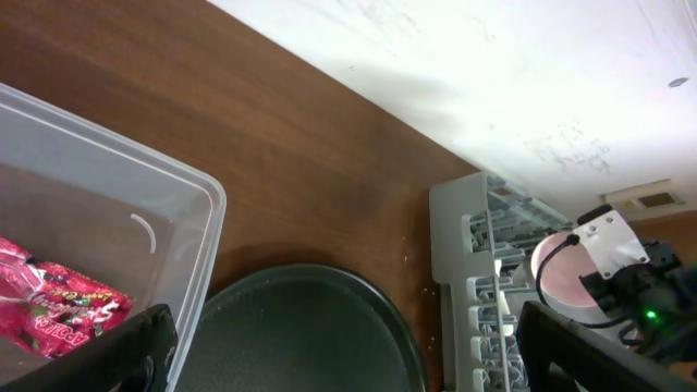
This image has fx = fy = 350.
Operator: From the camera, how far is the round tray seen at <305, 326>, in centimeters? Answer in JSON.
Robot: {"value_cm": 38.8}
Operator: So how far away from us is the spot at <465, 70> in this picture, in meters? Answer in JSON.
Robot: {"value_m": 0.499}
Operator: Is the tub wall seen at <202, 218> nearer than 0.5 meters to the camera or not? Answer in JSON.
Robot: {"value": true}
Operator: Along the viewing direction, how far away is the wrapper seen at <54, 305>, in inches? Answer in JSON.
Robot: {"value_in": 9.9}
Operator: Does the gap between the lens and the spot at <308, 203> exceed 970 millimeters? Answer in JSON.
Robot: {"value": false}
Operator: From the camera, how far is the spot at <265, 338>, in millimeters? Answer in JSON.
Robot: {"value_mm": 356}
